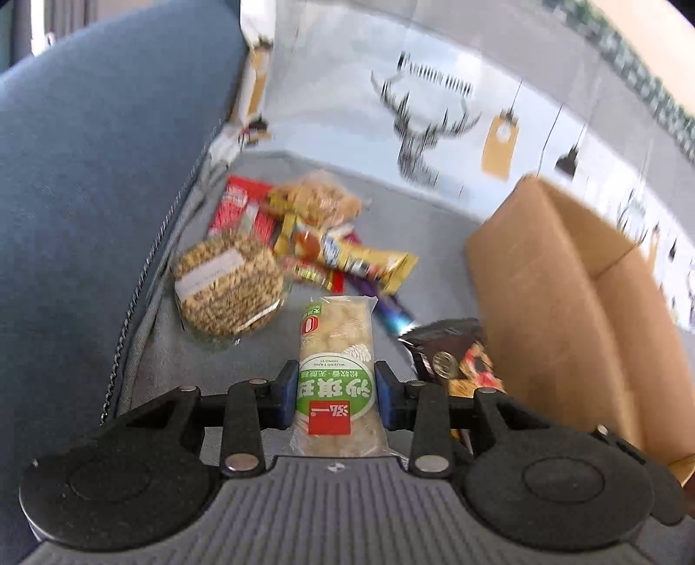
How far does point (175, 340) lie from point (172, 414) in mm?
154

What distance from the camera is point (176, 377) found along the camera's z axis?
0.196m

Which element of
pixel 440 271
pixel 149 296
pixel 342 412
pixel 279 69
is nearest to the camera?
pixel 342 412

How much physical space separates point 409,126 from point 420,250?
0.232m

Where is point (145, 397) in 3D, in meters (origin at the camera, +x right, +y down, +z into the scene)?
(-0.128, 0.070, 0.178)

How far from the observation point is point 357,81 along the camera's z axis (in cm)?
40.9

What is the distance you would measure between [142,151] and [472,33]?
516 mm

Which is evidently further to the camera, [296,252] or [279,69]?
[279,69]

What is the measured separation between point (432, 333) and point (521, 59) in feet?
1.766

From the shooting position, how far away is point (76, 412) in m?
0.108

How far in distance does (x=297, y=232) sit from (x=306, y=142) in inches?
7.85

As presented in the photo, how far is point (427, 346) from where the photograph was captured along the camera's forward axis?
16.6 cm

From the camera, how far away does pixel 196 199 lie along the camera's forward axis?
28.0 cm

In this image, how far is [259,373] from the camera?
0.223 meters

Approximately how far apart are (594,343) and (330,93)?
1.476ft

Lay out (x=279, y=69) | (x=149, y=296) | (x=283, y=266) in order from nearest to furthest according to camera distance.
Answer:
(x=149, y=296) → (x=283, y=266) → (x=279, y=69)

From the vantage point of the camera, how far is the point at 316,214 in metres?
0.272

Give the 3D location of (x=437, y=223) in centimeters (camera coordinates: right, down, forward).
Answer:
(12.5, -8.6, 38.9)

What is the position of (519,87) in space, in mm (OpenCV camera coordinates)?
(316, -356, 415)

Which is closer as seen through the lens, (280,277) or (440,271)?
(280,277)

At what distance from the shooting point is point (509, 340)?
27.5 centimetres

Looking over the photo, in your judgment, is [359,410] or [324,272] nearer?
[359,410]

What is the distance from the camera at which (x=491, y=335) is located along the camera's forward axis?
0.303 meters
